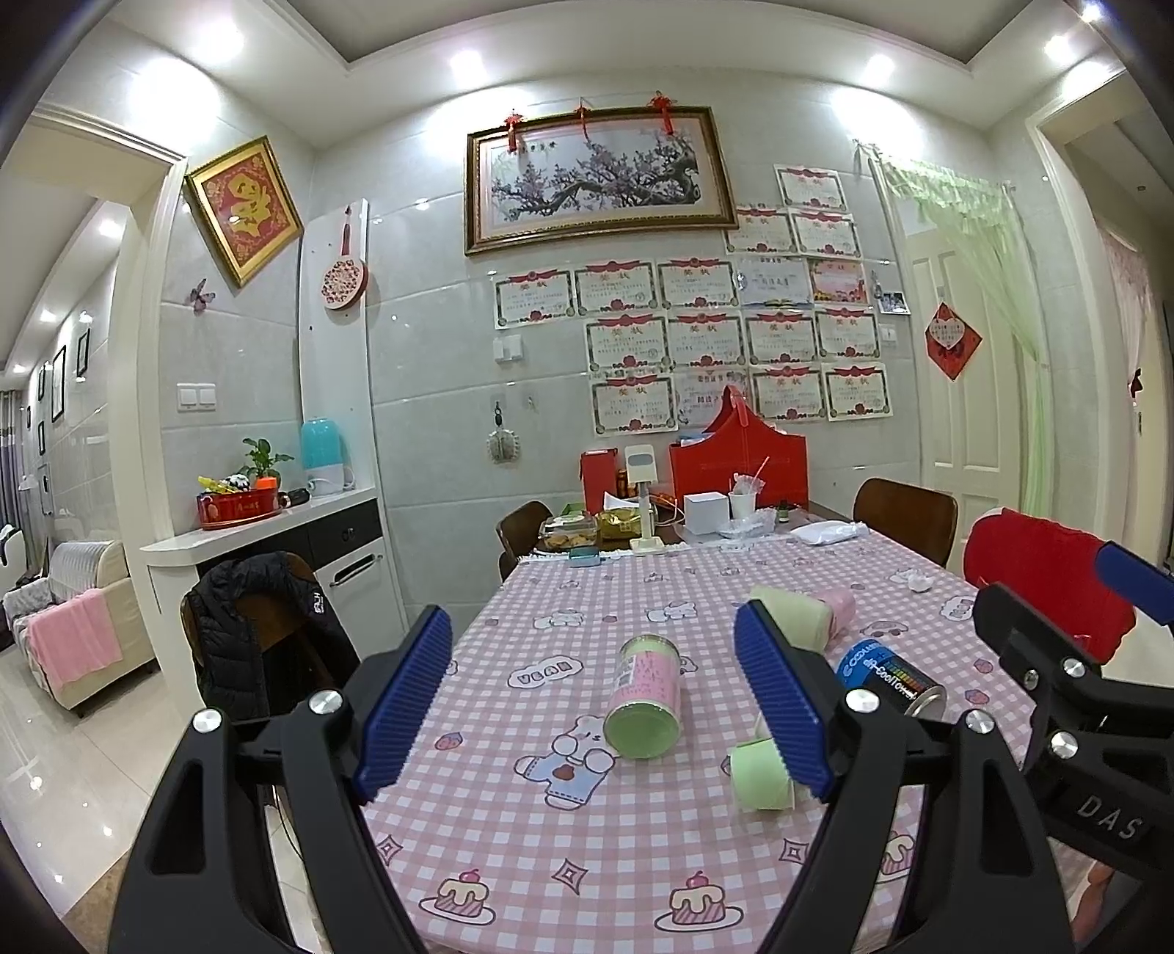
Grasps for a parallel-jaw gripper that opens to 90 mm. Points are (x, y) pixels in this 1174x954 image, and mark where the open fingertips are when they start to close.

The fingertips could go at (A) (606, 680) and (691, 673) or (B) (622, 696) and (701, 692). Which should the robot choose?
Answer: A

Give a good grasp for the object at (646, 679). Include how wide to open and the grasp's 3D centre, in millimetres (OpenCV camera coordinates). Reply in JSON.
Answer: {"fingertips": [[606, 691], [690, 688]], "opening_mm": 83, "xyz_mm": [57, 196, 413]}

